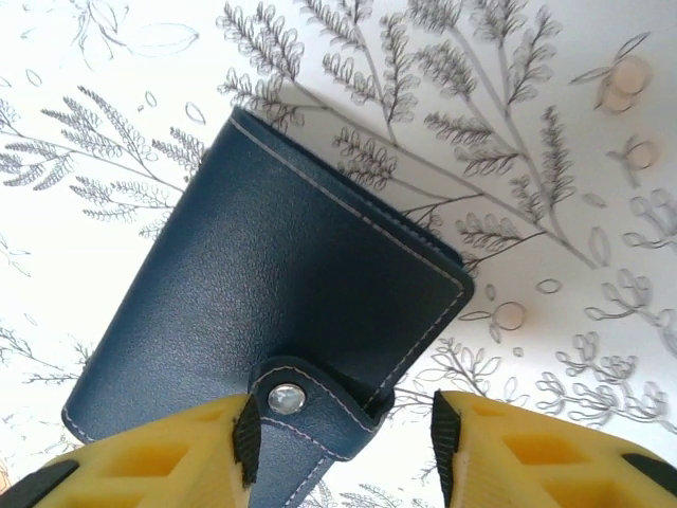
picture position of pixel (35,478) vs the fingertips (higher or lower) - Lower
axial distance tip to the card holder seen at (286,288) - 21 millimetres
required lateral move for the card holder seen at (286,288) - Left
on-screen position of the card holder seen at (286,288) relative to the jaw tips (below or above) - Above
